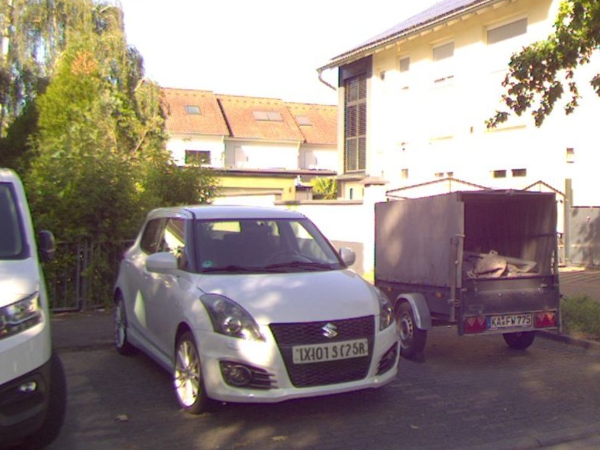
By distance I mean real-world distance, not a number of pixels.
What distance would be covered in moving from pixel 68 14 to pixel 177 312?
29.5m

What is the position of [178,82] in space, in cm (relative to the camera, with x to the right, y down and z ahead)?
(-875, -1019, 5804)

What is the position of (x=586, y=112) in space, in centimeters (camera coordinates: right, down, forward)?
(677, -254, 1713)

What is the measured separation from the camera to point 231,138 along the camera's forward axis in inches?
2181

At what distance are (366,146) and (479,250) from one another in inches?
716

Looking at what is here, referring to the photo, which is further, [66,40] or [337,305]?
[66,40]

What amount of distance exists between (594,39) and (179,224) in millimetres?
5964

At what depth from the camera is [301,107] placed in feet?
204

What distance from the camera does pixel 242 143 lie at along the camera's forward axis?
5565 cm

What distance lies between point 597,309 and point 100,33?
26.2 m

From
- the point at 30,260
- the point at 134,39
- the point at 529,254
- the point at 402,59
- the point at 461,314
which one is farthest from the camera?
the point at 134,39

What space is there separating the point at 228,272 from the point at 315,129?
5292 cm

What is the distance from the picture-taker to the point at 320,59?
27365 mm

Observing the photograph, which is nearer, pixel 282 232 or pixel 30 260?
pixel 30 260

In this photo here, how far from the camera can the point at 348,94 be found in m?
27.2

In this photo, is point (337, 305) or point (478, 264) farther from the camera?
point (478, 264)

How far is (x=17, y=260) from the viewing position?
5255mm

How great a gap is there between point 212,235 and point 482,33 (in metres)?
13.4

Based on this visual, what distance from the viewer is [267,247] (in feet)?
26.0

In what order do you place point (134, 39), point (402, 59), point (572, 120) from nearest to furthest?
point (572, 120) < point (402, 59) < point (134, 39)

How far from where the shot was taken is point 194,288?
6.05 m

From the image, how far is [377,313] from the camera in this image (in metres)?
6.13

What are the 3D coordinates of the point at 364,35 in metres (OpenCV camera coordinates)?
(2.12, -5.90, 24.53)
